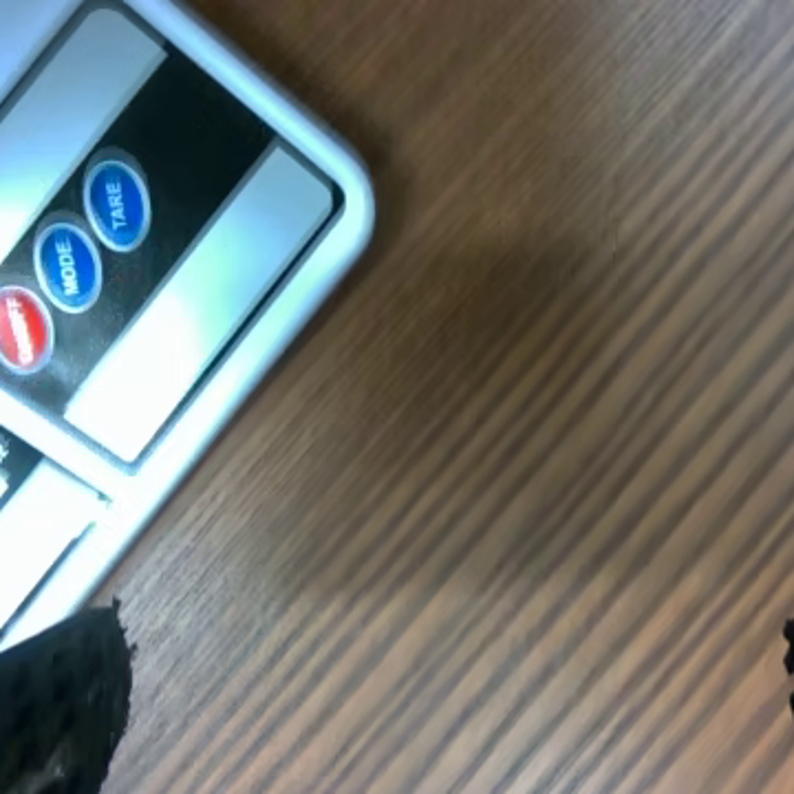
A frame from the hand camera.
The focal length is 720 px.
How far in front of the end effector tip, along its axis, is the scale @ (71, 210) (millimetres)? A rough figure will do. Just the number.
58
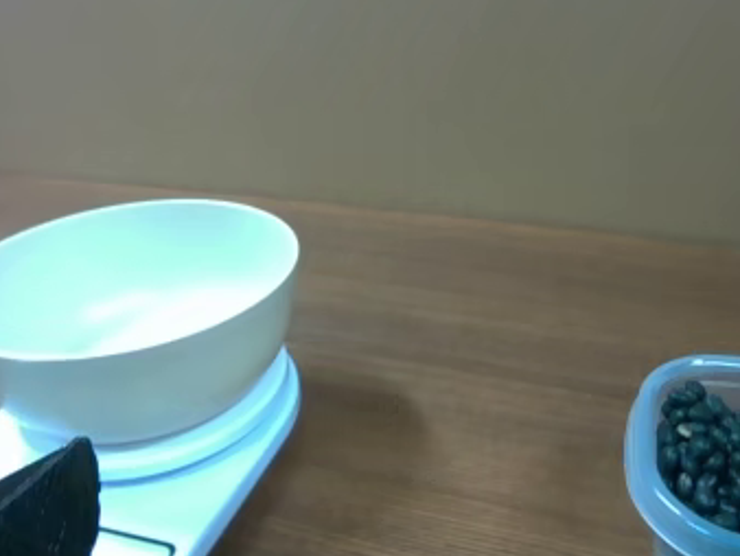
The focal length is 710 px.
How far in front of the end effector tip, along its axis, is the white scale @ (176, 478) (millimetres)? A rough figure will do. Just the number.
173
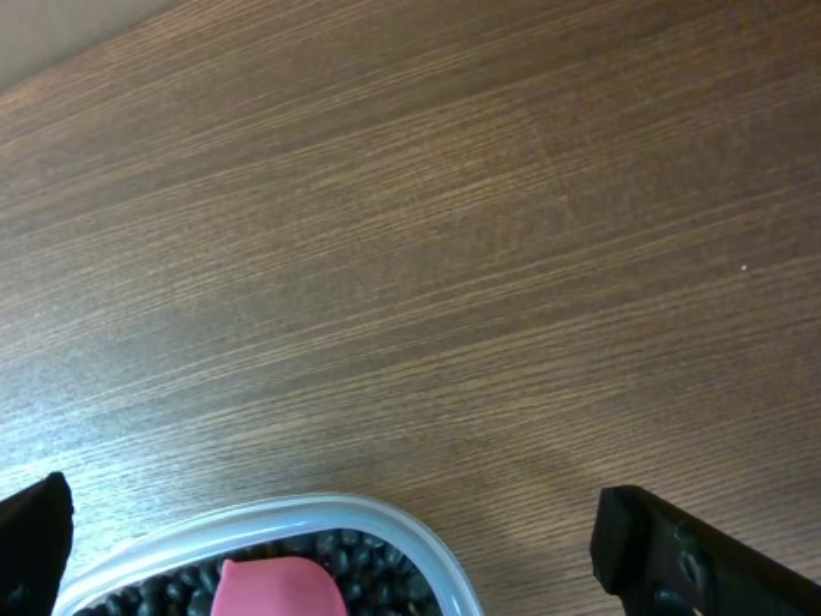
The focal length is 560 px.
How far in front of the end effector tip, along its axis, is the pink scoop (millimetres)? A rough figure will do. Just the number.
57
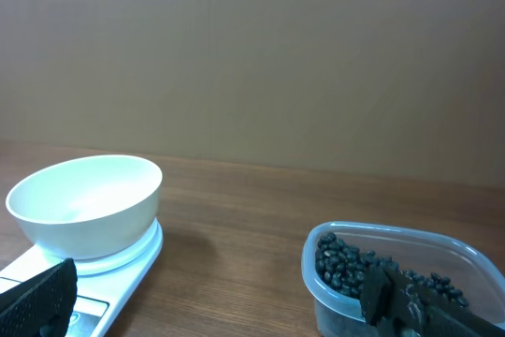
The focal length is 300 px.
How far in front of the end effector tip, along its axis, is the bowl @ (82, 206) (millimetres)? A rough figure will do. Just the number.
271
